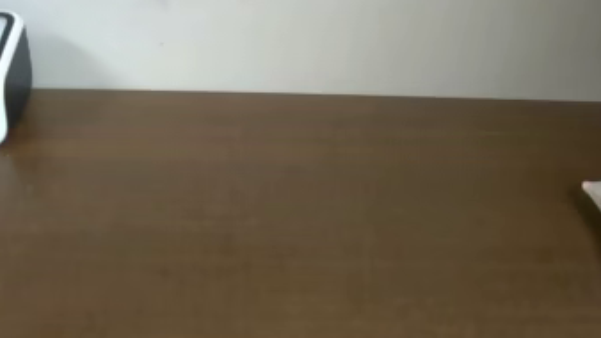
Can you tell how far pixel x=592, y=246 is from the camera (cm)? It's about 42.2 cm away.
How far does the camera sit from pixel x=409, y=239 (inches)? It's roughly 16.3 in from the lens.
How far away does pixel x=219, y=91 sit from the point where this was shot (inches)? Roughly 24.4 in from the viewpoint.
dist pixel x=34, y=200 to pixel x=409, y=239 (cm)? Best guess: 28.0 cm.
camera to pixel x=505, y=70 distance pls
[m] I'd say 0.628 m.
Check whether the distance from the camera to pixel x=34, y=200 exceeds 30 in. Nope.
